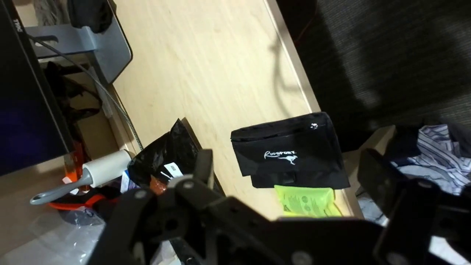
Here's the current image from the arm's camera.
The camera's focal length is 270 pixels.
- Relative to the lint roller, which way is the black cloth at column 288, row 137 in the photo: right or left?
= right
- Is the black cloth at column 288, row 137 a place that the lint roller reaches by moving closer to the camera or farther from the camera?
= closer
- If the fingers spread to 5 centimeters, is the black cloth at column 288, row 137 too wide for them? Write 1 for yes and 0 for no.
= 1
